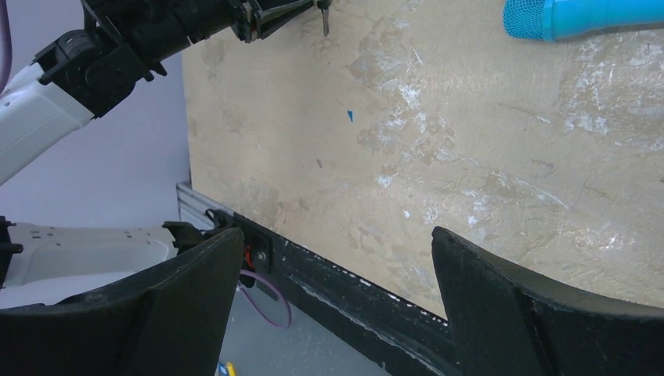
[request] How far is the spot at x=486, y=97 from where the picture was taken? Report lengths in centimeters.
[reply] 30.8cm or so.
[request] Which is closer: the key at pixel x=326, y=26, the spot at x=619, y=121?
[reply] The spot at x=619, y=121 is closest.
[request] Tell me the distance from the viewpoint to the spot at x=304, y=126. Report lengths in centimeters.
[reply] Estimated at 48.7cm.
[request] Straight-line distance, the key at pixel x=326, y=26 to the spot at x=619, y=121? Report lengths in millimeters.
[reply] It comes to 324mm.
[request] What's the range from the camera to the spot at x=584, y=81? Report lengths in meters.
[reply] Somewhere near 0.256m.
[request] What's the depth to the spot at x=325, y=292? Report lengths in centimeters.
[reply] About 51.8cm from the camera.
